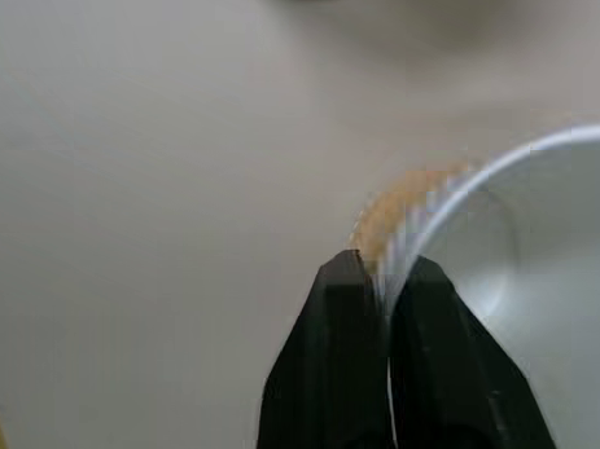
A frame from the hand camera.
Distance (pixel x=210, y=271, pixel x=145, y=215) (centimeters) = 2.6
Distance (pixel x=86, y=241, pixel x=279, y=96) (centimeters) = 7.3
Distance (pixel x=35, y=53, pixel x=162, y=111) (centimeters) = 3.9
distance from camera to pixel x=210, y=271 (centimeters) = 16.2
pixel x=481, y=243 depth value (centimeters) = 14.3
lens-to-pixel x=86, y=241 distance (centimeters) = 15.6
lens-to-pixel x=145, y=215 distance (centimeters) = 15.8
